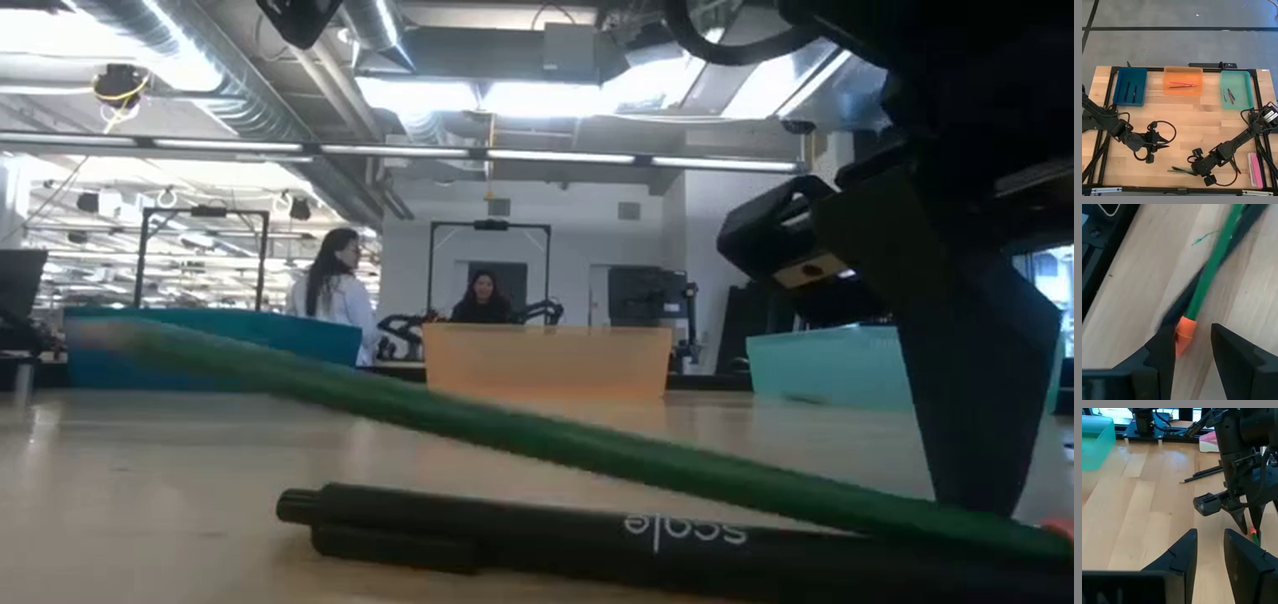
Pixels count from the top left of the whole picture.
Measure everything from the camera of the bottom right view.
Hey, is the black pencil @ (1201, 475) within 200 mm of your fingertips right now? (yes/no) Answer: No.
